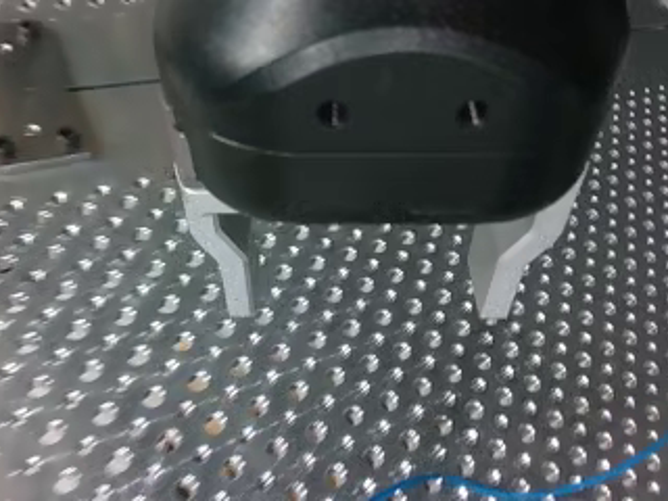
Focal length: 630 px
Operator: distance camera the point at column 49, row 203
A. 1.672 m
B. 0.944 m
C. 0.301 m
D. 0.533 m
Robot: C
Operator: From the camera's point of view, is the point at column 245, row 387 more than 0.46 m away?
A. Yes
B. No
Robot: B
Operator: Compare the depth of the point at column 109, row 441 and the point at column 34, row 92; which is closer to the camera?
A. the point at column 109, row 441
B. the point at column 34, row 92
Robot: A
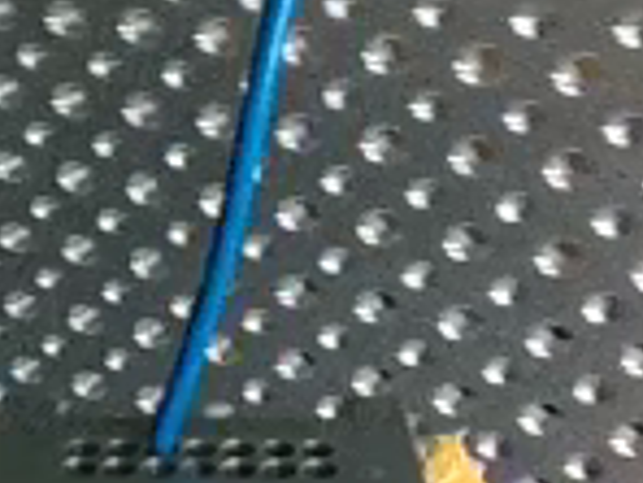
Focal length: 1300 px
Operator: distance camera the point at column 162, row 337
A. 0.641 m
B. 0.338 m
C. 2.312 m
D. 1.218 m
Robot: B
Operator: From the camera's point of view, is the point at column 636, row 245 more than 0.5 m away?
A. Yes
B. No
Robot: B
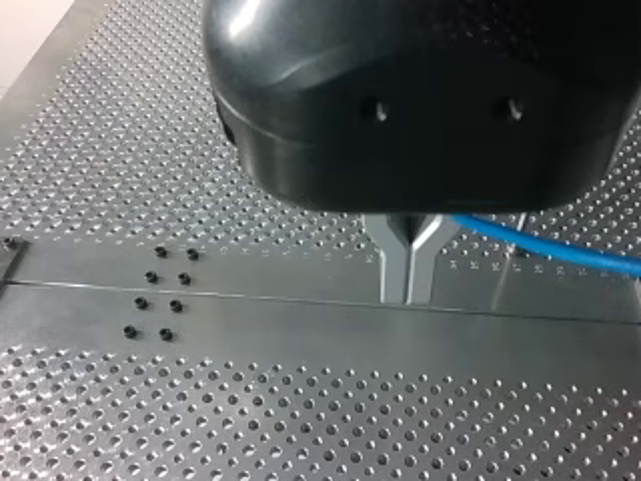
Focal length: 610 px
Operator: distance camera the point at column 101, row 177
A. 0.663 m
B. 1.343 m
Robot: A
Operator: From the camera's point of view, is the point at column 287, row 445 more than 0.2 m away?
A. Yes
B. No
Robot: A
